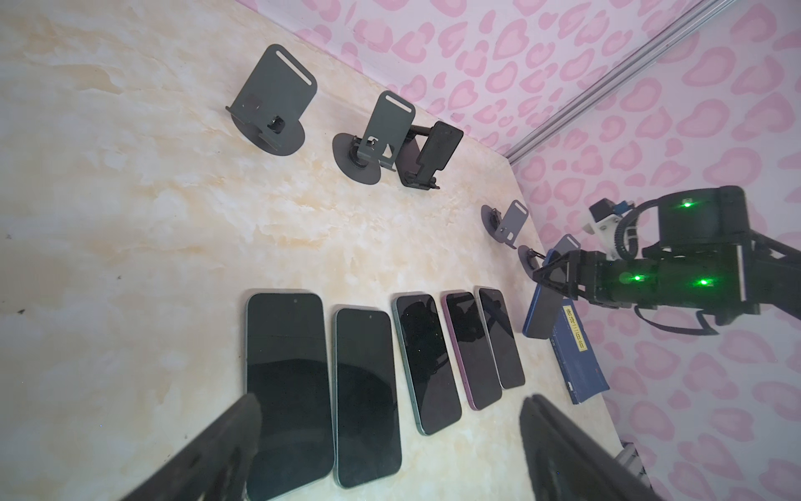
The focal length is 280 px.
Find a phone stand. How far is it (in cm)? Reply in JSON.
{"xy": [279, 89], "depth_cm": 29.5}
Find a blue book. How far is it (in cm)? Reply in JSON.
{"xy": [585, 380], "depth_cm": 56.1}
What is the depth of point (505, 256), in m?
0.588
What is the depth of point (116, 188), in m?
0.227
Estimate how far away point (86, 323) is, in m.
0.188
